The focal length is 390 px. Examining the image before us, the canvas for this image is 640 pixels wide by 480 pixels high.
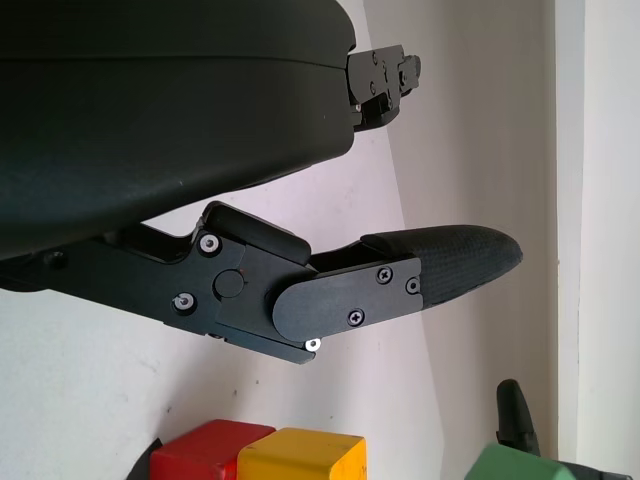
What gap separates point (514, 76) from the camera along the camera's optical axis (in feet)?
1.431

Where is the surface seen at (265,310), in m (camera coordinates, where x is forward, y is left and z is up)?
(0.087, 0.012, -0.016)

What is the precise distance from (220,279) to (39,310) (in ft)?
0.373

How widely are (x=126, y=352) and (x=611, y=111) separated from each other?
1.676 ft

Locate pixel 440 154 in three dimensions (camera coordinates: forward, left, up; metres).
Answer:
(0.522, -0.161, 0.110)

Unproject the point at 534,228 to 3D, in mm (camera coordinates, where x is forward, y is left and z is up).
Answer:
(486, -268, 10)

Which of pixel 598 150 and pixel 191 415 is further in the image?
pixel 598 150

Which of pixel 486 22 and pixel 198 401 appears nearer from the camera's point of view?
pixel 198 401

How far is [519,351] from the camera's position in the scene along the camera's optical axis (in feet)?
1.854

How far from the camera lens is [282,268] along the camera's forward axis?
0.282 feet

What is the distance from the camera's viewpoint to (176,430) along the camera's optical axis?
19.9cm

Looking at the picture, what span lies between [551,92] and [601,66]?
0.174ft

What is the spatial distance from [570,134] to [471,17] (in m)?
0.171

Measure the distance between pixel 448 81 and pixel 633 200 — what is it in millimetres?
260

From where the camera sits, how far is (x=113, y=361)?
0.580ft

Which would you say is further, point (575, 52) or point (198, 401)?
point (575, 52)

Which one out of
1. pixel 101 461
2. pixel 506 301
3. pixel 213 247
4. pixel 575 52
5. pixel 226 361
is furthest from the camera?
pixel 506 301

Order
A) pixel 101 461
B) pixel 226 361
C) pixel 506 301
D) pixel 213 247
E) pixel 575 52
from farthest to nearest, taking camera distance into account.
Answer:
pixel 506 301
pixel 575 52
pixel 226 361
pixel 101 461
pixel 213 247

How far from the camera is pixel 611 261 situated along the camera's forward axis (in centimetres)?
48.5

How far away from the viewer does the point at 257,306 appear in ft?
0.282

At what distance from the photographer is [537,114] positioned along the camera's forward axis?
0.437 meters

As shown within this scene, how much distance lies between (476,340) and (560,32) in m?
0.423

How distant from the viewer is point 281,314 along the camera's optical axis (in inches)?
3.37
